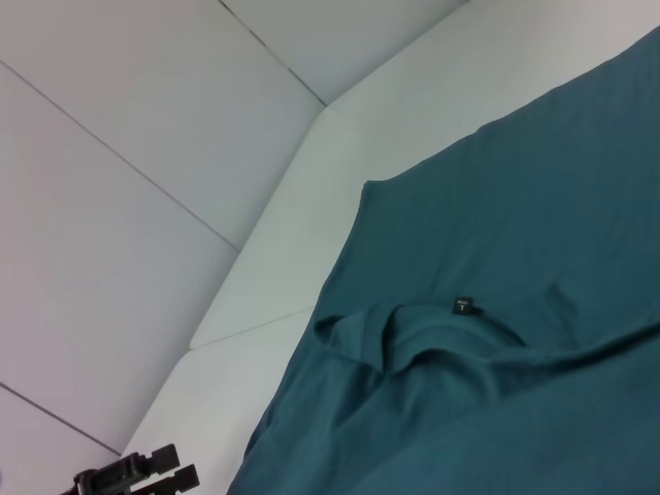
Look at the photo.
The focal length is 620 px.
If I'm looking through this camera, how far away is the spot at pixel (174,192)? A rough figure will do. Looks like 108 centimetres.
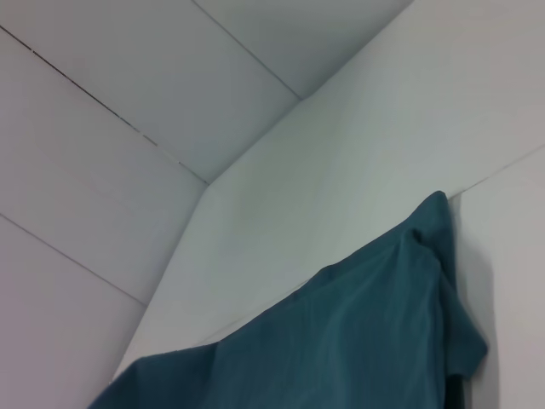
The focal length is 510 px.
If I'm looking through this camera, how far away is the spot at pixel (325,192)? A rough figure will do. Looks like 70 centimetres.
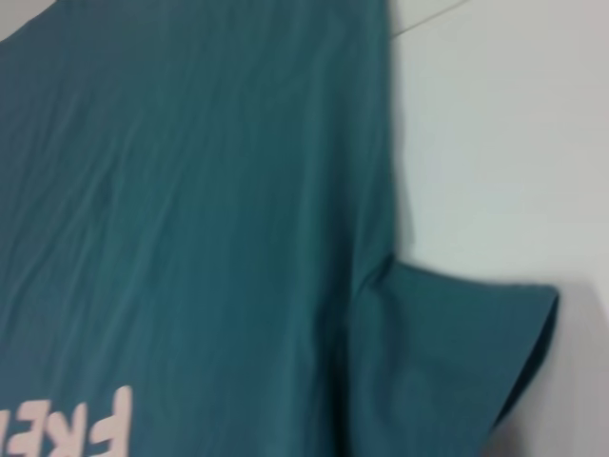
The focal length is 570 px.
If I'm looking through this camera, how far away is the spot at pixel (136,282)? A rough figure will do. Looks like 38 centimetres.
